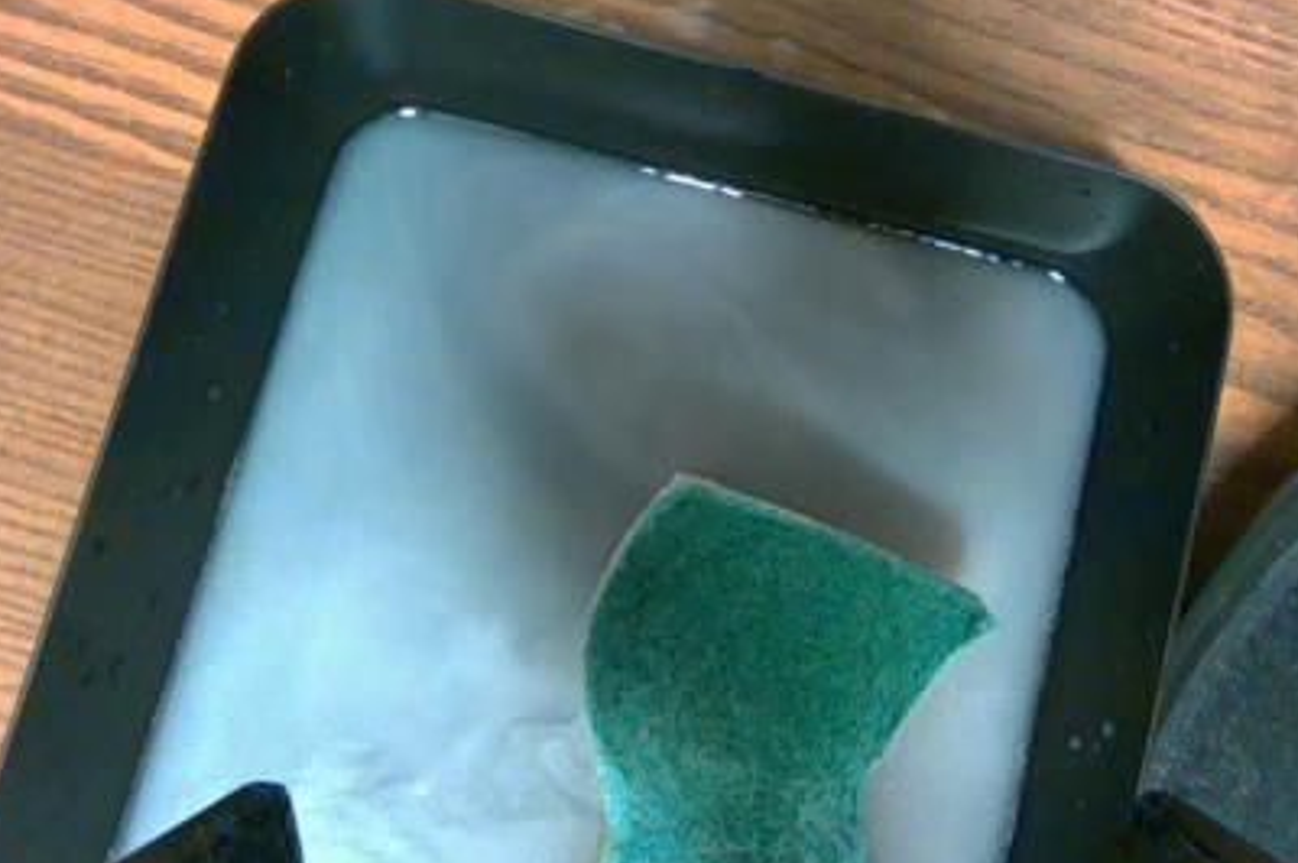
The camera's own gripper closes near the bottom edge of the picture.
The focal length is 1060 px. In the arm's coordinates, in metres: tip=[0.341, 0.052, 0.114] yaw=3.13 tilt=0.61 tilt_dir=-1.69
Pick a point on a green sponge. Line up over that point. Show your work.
Green sponge: pixel (770, 644)
Going straight down, the gripper lands at: (664, 741)
Offset right in the picture: about 0.019 m
Offset up in the picture: about 0.017 m
Picture right, in the arm's axes = (cos(yaw), sin(yaw)) = (cos(3.13), sin(3.13)) = (-1.000, 0.012)
Picture up, in the arm's axes = (-sin(yaw), cos(yaw)) = (-0.012, -1.000)
Move = offset right * picture right + offset up * picture up = 0.019 * (-1.000, 0.012) + 0.017 * (-0.012, -1.000) = (-0.019, -0.017) m
New position = tip + move = (0.341, 0.052) + (-0.019, -0.017) = (0.322, 0.035) m
Length of the move = sqrt((-0.019)^2 + (-0.017)^2) = 0.025 m
Lined up already (within 0.02 m)? 0.025 >= 0.02, so no
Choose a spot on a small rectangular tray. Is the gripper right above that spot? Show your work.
Small rectangular tray: pixel (381, 47)
Going straight down, the gripper lands at: (664, 741)
Offset right in the picture: about -0.058 m
Offset up in the picture: about 0.131 m
Picture right, in the arm's axes = (cos(yaw), sin(yaw)) = (cos(3.13), sin(3.13)) = (-1.000, 0.012)
Picture up, in the arm's axes = (-sin(yaw), cos(yaw)) = (-0.012, -1.000)
Move = offset right * picture right + offset up * picture up = -0.058 * (-1.000, 0.012) + 0.131 * (-0.012, -1.000) = (0.056, -0.132) m
New position = tip + move = (0.341, 0.052) + (0.056, -0.132) = (0.397, -0.080) m
Length of the move = sqrt(0.056^2 + (-0.132)^2) = 0.143 m
Lined up (within 0.02 m)? 0.143 >= 0.02, so no
